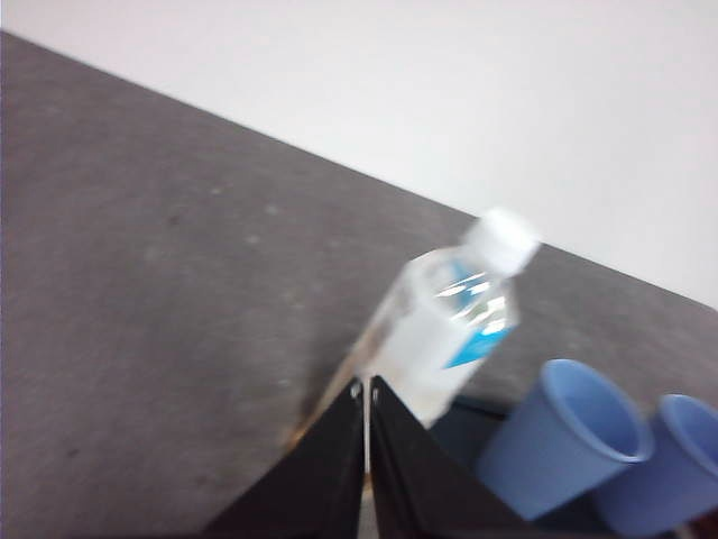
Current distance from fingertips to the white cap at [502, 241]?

Approximately 13.1 cm.

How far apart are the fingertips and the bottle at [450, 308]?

Approximately 12.5 cm.

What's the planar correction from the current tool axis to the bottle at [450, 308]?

Right by 3.8 cm, down by 3.0 cm.

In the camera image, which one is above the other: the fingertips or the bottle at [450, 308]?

The bottle at [450, 308].

